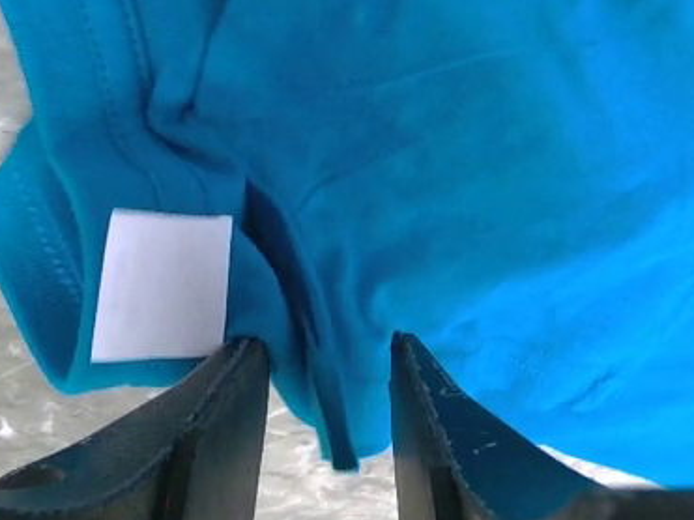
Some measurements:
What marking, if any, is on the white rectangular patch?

The white patch looks plain, with no visible writing or pattern.

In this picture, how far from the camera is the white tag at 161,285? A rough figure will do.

Roughly 0.14 meters from the viewpoint.

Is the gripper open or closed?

Open

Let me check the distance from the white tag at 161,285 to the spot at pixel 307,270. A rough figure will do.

I get 0.04 meters.

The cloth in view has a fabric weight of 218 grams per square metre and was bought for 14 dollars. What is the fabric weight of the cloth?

The cloth has a fabric weight of 218 grams per square metre.

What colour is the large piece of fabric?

Blue

